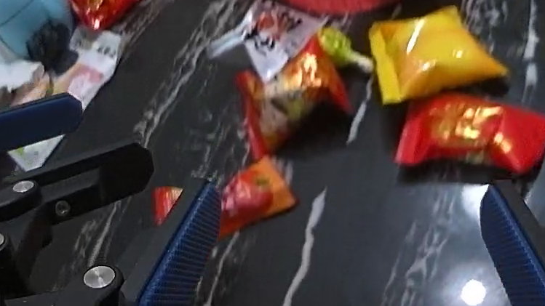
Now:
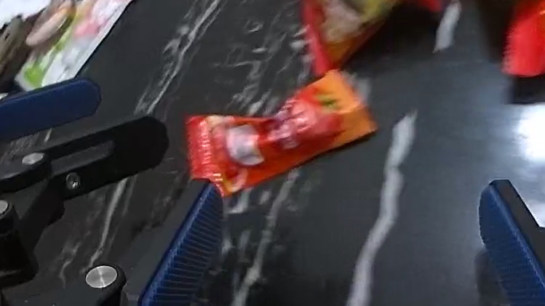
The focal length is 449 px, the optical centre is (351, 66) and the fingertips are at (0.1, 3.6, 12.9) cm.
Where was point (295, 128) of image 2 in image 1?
[237, 200]
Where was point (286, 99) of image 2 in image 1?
[230, 178]
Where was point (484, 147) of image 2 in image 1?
[379, 217]
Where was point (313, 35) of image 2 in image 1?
[251, 129]
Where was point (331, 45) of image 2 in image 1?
[264, 137]
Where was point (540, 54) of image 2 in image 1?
[421, 147]
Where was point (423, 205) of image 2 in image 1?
[331, 259]
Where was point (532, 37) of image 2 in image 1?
[417, 133]
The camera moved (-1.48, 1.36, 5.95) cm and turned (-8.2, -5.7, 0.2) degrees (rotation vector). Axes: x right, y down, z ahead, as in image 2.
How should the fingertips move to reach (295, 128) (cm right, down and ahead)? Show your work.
Match in image 1: (237, 200)
Lens distortion: small
With the camera's turn undone = (237, 200) rotated by (8.2, 5.7, -0.2) degrees = (287, 131)
Shift in x = 287 - 295 = -8 px, too small to triangulate
Depth ≈ 17.7 cm
Right of the camera = (x - centre x) × depth / focal length = (295 - 351) × 17.7 / 449 = -2.2 cm
Down from the camera = (y - centre y) × depth / focal length = (128 - 66) × 17.7 / 449 = 2.4 cm
Offset = (right, down, depth) - fingertips = (-2.2, 2.4, 17.7) - (0.1, 3.6, 12.9) = (-2.3, -1.2, 4.8) cm
Would the fingertips close on that exact spot? no
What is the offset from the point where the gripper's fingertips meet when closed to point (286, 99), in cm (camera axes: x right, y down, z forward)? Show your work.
Match in image 1: (230, 178)
Lens distortion: too large to triangulate
Depth ≈ 20.6 cm
Right of the camera = (x - centre x) × depth / focal length = (286 - 351) × 20.6 / 449 = -3.0 cm
Down from the camera = (y - centre y) × depth / focal length = (99 - 66) × 20.6 / 449 = 1.5 cm
Offset = (right, down, depth) - fingertips = (-3.0, 1.5, 20.6) - (0.1, 3.6, 12.9) = (-3.1, -2.1, 7.7) cm
Would the fingertips close on that exact spot? no
